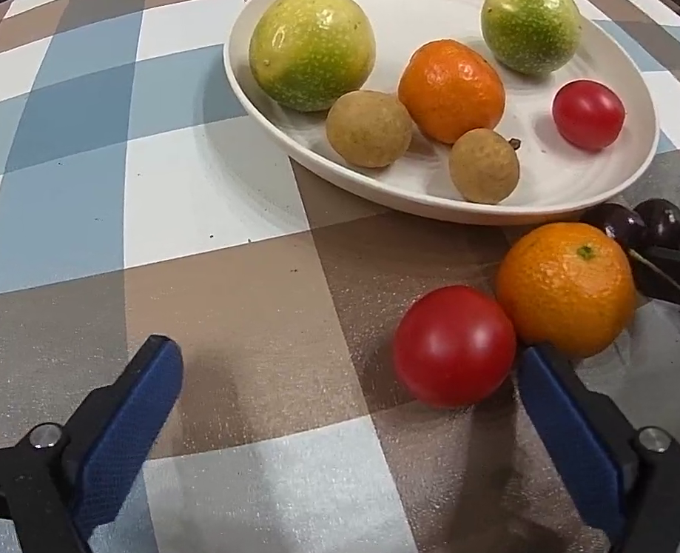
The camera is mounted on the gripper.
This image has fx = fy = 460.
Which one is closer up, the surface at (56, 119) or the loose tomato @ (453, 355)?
The loose tomato @ (453, 355).

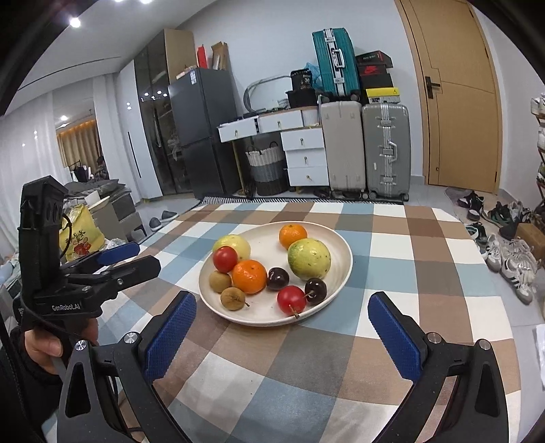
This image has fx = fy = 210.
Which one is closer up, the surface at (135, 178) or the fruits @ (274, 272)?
The fruits @ (274, 272).

